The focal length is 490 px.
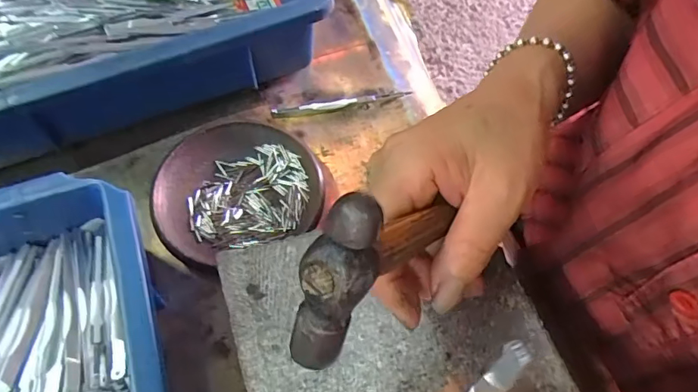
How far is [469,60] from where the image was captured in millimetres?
1123

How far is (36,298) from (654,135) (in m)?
0.320

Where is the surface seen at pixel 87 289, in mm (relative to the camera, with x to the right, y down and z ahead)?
(-140, 50, 262)

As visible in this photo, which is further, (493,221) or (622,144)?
(622,144)

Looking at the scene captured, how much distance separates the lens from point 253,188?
1.139 feet

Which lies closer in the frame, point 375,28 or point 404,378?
point 404,378

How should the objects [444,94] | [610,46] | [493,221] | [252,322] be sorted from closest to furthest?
[493,221]
[252,322]
[610,46]
[444,94]

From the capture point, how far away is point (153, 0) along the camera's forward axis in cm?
41.8

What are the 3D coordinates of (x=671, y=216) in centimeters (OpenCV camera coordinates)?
(13.2, 0.8, 20.0)

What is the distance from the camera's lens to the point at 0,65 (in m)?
0.367

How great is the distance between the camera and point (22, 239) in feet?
0.941

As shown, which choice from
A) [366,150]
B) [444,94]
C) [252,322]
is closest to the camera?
[252,322]

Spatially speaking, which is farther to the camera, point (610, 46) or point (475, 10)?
point (475, 10)

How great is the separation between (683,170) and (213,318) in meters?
0.259

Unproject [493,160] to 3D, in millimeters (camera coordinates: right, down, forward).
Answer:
(61, -15, 206)

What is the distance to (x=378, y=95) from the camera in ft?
1.279

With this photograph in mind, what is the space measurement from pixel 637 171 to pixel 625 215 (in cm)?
2.1

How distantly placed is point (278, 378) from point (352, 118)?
0.211m

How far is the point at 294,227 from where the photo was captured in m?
0.331

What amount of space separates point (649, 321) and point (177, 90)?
12.82 inches

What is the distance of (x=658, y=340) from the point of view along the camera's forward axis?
229mm

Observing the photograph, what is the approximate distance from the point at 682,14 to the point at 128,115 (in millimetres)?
337

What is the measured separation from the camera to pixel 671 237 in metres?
0.204
